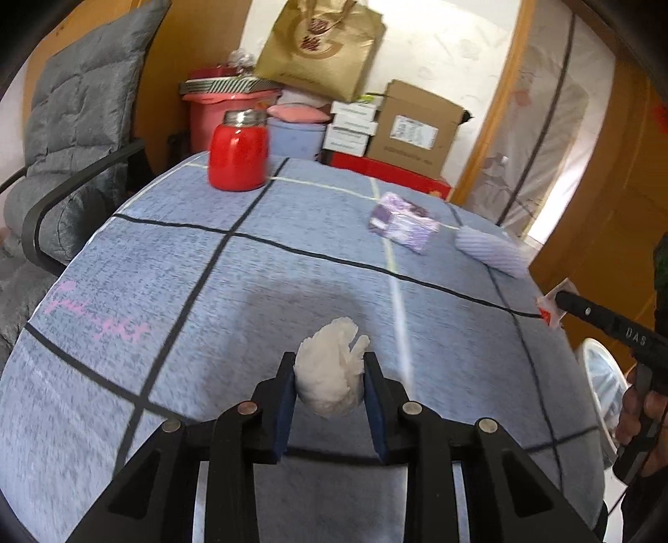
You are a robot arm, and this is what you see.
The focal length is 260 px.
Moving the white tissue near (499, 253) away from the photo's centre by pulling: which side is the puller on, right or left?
right

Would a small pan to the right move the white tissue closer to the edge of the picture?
no

